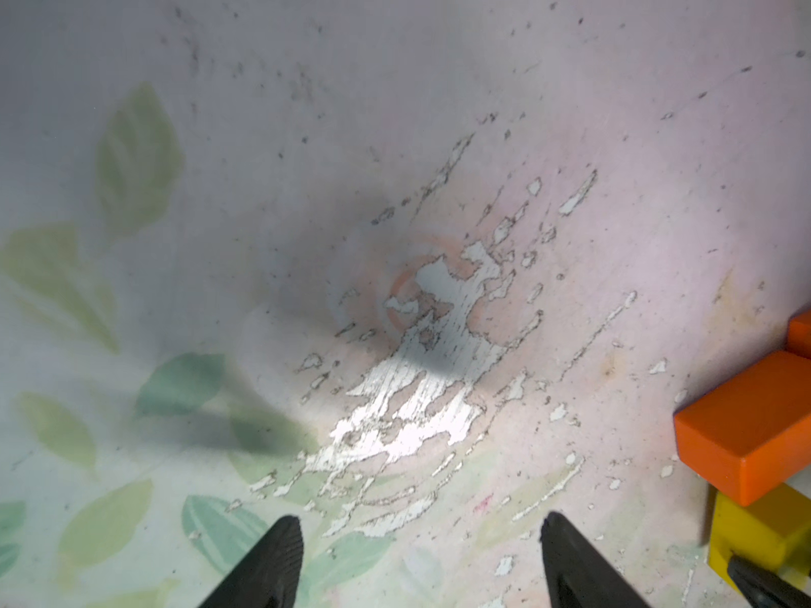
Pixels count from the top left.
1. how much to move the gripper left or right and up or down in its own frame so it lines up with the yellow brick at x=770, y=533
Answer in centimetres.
The gripper should go 15.5 centimetres right and 6.0 centimetres down.
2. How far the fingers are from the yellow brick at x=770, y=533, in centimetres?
approx 16.9 centimetres
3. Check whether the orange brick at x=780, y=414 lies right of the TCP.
Yes
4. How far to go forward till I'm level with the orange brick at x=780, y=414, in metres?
Around 0.040 metres forward.
